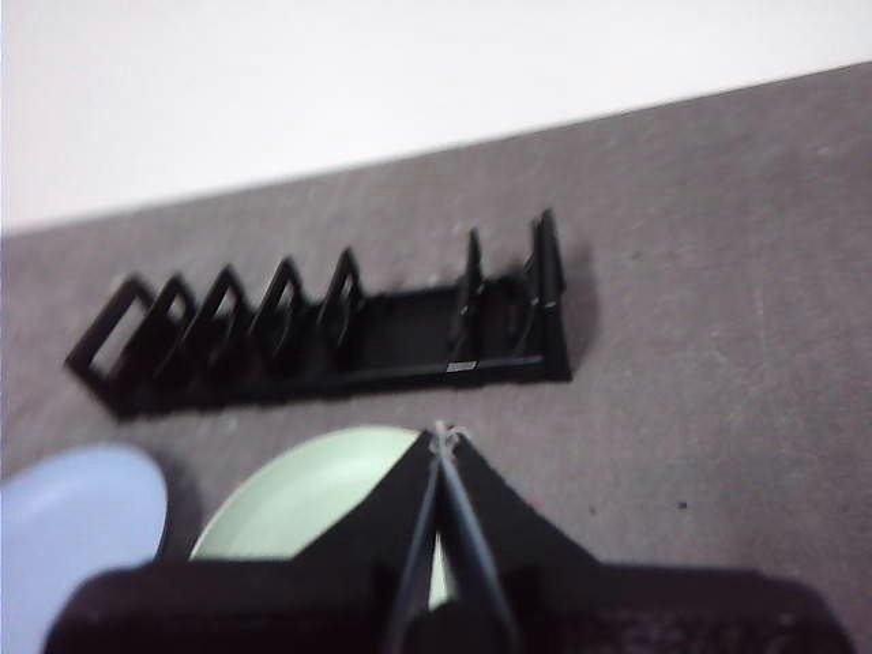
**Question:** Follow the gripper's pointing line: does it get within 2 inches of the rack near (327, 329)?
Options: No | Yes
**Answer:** No

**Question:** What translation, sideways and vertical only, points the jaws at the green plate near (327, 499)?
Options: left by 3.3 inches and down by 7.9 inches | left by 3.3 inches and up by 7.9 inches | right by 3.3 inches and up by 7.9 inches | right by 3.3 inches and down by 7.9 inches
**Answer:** left by 3.3 inches and down by 7.9 inches

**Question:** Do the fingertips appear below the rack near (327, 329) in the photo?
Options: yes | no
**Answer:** yes

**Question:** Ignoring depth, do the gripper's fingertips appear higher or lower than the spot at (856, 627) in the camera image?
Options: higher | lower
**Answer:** higher

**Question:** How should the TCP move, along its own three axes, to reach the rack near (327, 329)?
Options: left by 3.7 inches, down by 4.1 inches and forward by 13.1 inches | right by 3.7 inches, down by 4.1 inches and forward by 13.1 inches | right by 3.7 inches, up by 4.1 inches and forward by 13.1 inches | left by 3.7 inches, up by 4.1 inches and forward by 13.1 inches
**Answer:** left by 3.7 inches, down by 4.1 inches and forward by 13.1 inches

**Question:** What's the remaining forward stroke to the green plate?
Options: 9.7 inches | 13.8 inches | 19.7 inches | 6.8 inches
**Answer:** 9.7 inches

